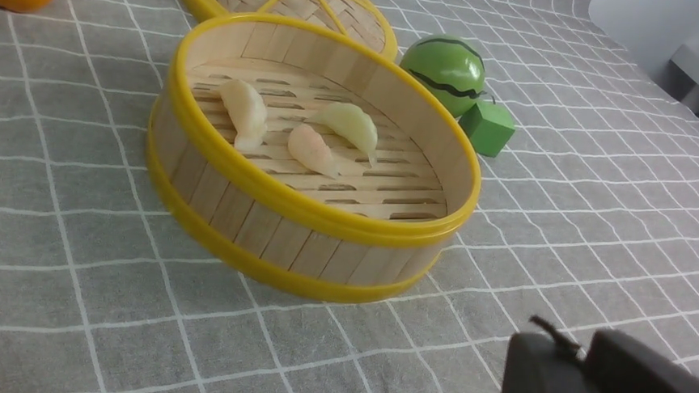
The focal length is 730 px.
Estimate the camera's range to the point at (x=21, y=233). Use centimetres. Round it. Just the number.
38
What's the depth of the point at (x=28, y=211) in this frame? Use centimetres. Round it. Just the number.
40
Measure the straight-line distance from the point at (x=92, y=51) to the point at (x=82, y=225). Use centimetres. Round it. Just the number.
17
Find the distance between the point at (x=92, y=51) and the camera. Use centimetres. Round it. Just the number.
53
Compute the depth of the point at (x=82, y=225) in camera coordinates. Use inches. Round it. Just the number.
16
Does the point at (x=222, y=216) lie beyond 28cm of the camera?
yes
